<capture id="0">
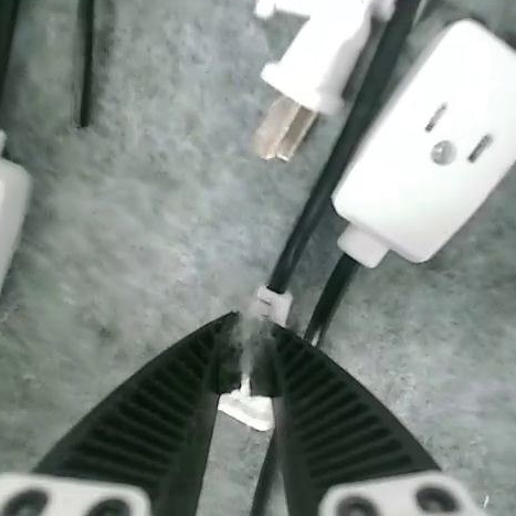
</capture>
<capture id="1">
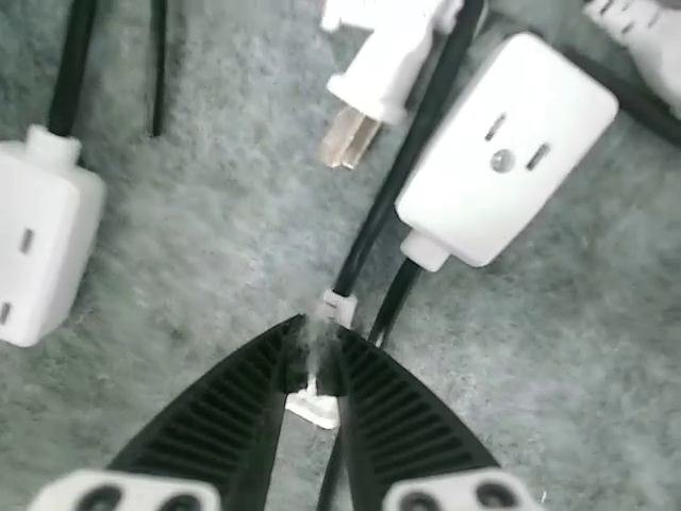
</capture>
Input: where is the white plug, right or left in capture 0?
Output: Right.
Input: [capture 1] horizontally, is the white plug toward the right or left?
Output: Right.
